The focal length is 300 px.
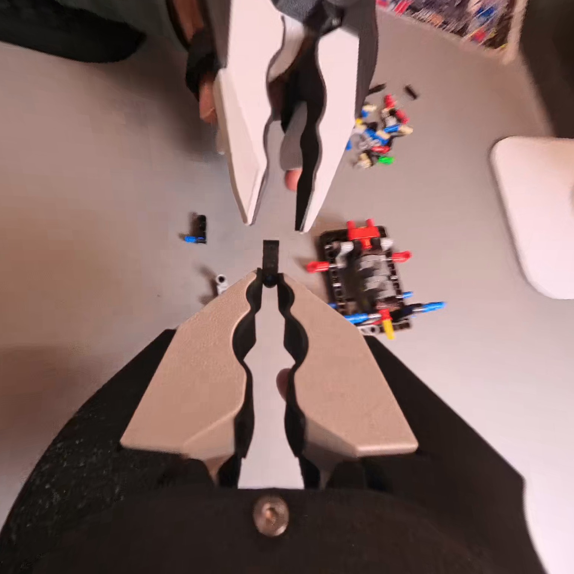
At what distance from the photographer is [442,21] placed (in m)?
0.372

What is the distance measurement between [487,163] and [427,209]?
3.57 inches

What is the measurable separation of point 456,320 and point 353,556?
0.247 m

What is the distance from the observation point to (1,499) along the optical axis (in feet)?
0.555

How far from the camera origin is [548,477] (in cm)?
22.4

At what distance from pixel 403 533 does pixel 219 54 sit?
16.8 centimetres

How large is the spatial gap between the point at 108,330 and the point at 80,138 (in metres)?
0.169

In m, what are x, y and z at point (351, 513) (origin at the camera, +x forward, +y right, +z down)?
(0.048, 0.010, 0.037)

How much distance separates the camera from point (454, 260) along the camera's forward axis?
0.273 m

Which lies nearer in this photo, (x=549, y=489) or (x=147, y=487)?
(x=147, y=487)

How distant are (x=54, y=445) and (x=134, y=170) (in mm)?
244

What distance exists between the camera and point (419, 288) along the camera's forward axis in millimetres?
259

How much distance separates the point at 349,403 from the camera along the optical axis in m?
0.072

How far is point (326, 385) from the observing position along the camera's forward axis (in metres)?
0.077

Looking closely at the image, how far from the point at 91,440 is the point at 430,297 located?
255 millimetres

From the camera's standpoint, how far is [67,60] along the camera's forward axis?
0.907ft

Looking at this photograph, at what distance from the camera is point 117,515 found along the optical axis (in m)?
0.046

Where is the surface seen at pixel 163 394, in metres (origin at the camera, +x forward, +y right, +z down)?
(0.072, -0.031, 0.027)

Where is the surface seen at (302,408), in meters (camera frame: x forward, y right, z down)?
(0.070, 0.004, 0.029)
